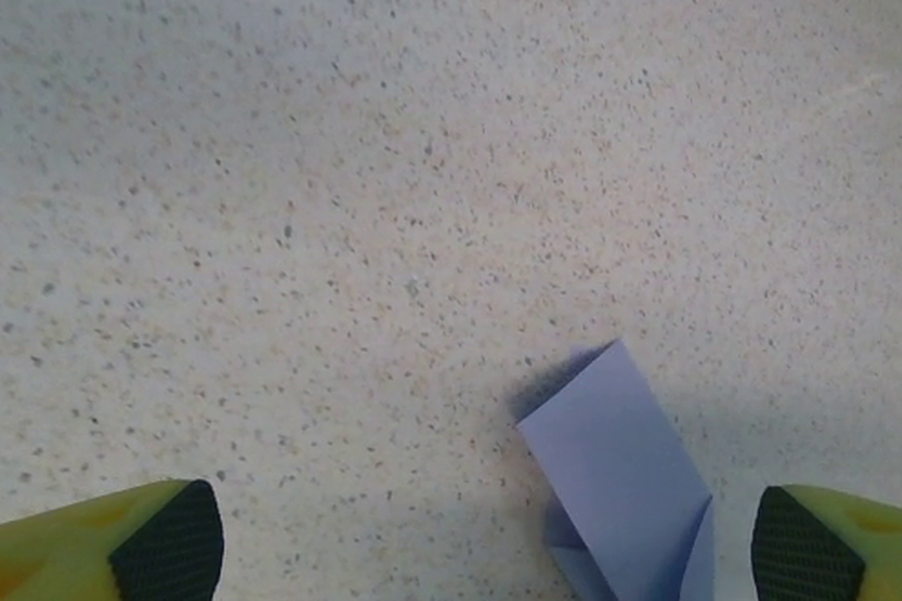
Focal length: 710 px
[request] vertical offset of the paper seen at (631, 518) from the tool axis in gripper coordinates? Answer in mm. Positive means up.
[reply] -214
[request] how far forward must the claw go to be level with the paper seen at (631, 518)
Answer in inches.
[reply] 7.8
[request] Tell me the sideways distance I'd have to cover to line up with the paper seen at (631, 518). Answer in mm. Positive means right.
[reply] +76
